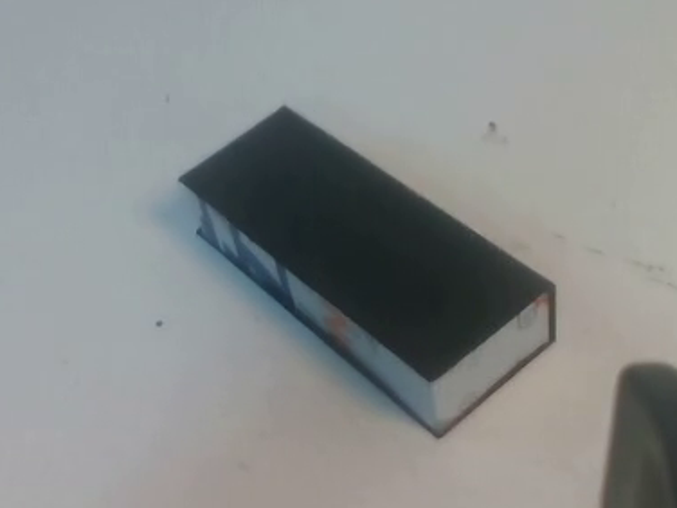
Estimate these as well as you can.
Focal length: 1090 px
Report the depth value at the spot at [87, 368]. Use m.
Approx. 0.481 m.
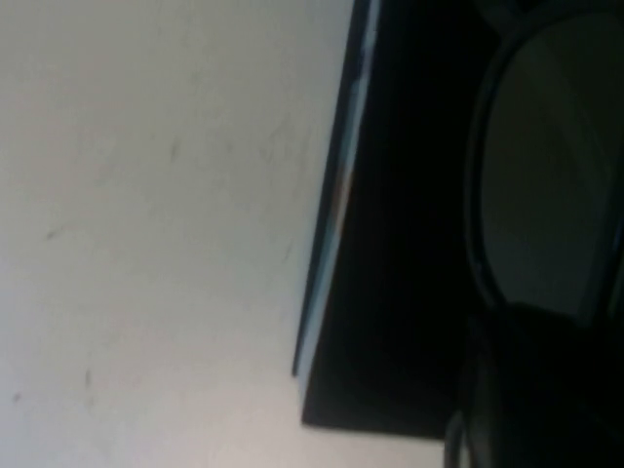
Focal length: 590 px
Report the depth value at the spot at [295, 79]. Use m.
Approx. 0.188 m.
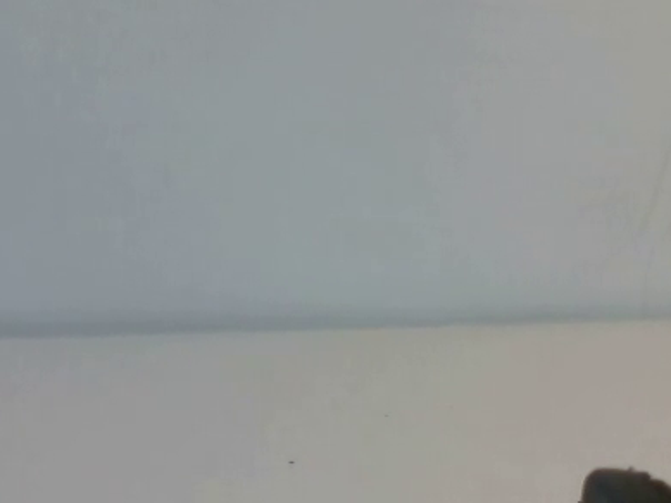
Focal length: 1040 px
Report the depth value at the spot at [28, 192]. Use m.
Approx. 0.707 m.
